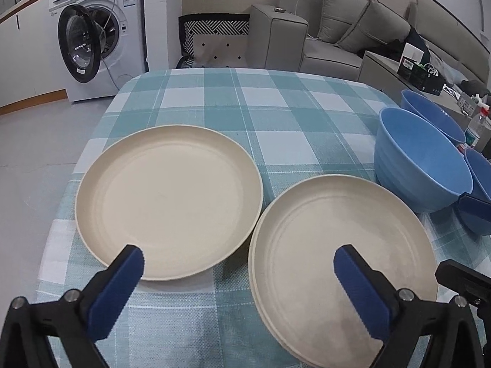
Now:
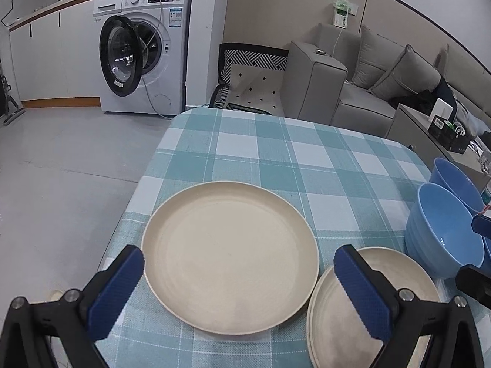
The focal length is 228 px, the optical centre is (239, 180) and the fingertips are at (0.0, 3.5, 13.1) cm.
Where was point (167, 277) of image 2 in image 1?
[103, 231]
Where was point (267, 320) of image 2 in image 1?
[207, 258]
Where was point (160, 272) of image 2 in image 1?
[95, 226]
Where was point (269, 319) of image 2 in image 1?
[210, 256]
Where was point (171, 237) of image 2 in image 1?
[107, 190]
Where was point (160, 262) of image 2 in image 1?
[96, 216]
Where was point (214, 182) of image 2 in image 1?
[150, 129]
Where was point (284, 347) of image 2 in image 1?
[231, 298]
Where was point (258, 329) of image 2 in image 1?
[197, 269]
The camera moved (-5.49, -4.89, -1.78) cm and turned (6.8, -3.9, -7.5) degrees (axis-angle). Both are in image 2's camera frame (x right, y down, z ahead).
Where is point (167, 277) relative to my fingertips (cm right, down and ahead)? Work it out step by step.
In image 1: (103, 231)
Lens distortion: too large to triangulate
Depth by eye ~ 21.8 cm
Right of the camera ~ -7.7 cm
Down from the camera ~ 10.4 cm
From the fingertips = (right, down, depth) - fingertips = (-7.7, 10.4, 21.8) - (0.0, 3.5, 13.1) = (-7.7, 6.9, 8.7) cm
Between the fingers? no
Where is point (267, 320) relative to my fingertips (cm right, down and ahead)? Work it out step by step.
In image 1: (207, 258)
Lens distortion: too large to triangulate
Depth by eye ~ 19.0 cm
Right of the camera ~ 2.7 cm
Down from the camera ~ 13.7 cm
From the fingertips = (right, down, depth) - fingertips = (2.7, 13.7, 19.0) - (0.0, 3.5, 13.1) = (2.7, 10.2, 5.9) cm
Between the fingers? no
